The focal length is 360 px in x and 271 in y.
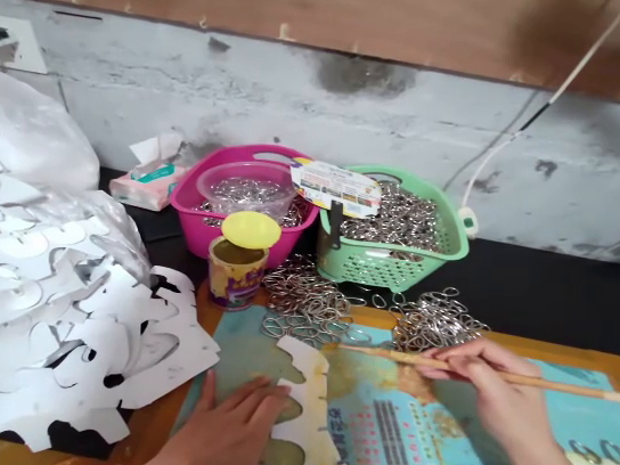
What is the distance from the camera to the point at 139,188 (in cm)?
57.2

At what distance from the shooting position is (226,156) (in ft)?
1.900

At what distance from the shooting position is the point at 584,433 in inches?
16.14

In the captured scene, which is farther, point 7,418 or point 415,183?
point 415,183

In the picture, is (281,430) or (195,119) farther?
(195,119)

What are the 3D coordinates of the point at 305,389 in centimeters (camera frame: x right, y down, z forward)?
(-0.5, 22.5, 36.6)

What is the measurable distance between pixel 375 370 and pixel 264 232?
0.251m

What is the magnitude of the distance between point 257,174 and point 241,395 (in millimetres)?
455

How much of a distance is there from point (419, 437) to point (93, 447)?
0.315m

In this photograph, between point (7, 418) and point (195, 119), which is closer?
point (7, 418)

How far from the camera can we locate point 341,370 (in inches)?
15.58

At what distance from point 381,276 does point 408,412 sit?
0.709 ft

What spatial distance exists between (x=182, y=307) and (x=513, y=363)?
1.120ft

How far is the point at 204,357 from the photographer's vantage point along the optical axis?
1.203 ft

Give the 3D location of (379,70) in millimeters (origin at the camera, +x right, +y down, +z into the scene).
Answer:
(88, -280, 518)

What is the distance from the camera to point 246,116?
0.585 metres

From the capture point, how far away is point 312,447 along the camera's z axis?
315 mm

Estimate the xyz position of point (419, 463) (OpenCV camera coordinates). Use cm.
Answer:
(10.6, 29.7, 33.0)

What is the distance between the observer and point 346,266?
0.487 meters

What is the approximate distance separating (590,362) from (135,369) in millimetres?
579

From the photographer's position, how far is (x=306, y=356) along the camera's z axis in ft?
1.319
